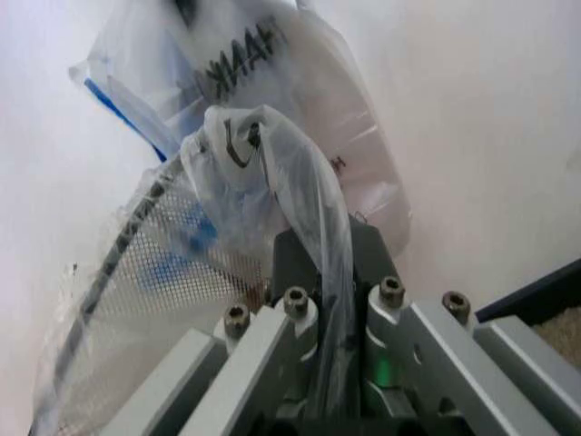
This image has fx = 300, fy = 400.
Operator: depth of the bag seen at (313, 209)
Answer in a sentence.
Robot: The bag seen at (313, 209) appears at a camera distance of 11.6 cm.
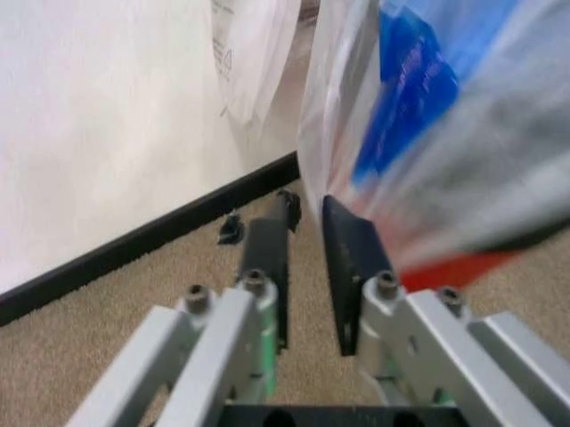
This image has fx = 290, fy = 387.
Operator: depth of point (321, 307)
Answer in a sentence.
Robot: Point (321, 307) appears at a camera distance of 46.6 cm.
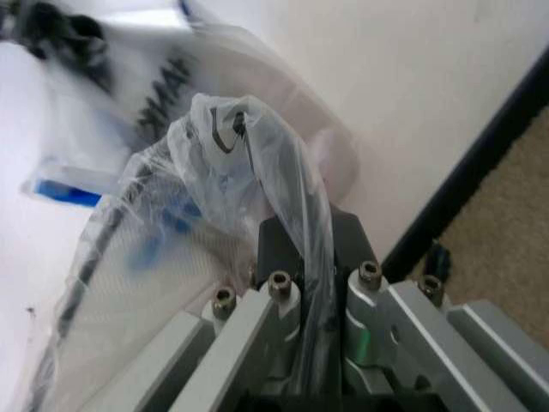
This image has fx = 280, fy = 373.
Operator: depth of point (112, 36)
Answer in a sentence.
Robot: Point (112, 36) appears at a camera distance of 30.8 cm.
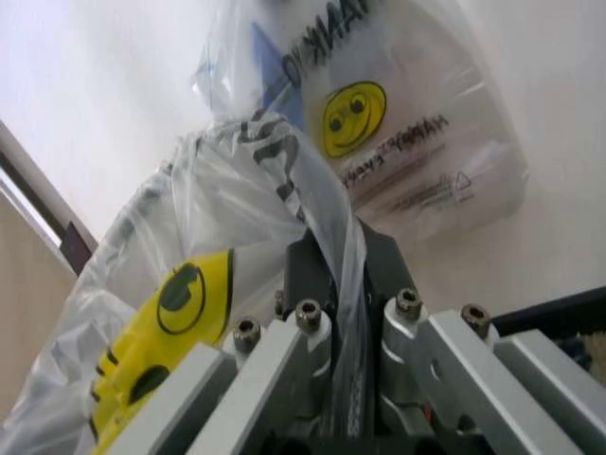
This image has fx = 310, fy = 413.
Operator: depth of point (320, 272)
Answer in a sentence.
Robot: Point (320, 272) appears at a camera distance of 10.7 cm.
